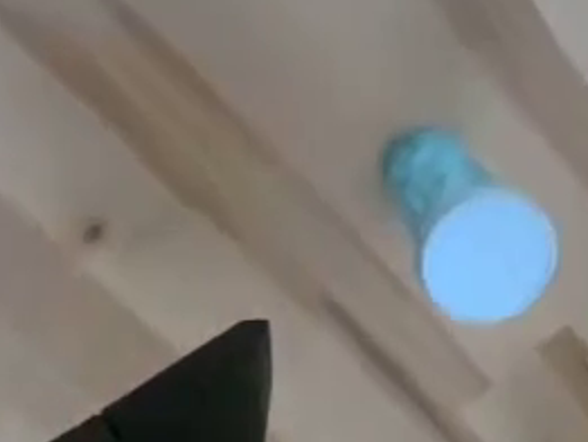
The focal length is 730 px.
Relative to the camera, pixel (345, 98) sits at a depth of 7 in.
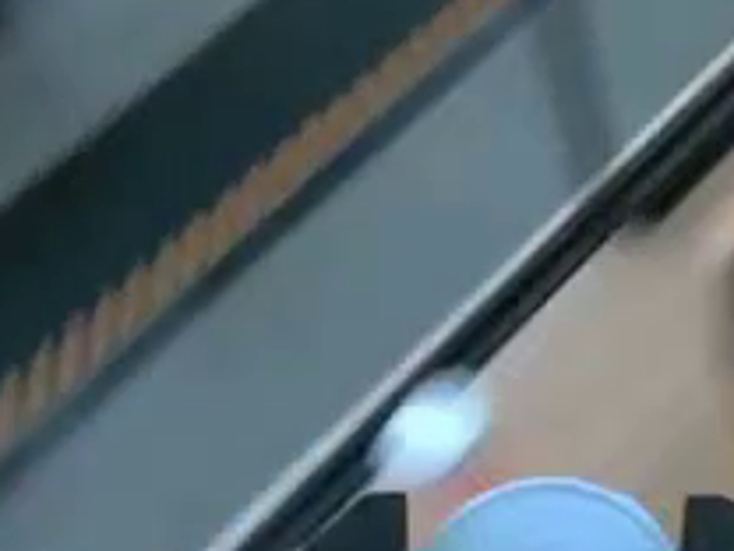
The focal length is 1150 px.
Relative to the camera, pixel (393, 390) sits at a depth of 16 in.
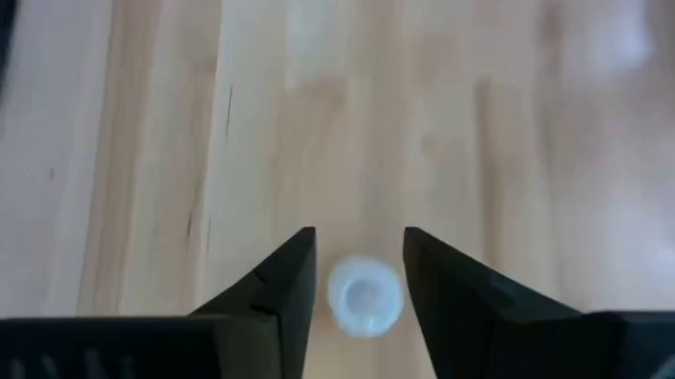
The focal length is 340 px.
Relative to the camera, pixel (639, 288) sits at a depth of 8 in.
